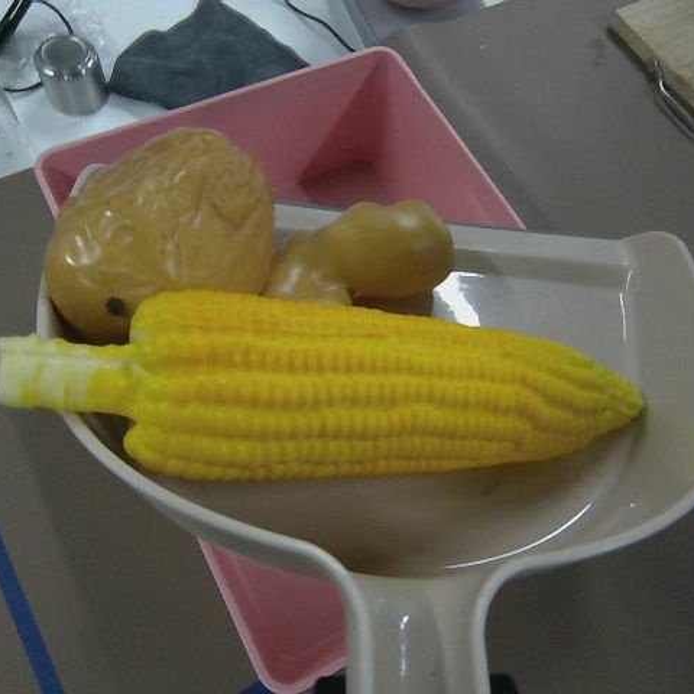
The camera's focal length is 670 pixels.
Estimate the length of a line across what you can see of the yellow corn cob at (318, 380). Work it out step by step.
Real size: about 4.4 cm
Edges: (318, 304), (318, 476)
Size in pixels = 476 - 304 = 172 px
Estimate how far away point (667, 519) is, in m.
0.160
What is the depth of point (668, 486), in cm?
18.8
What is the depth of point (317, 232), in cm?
20.2
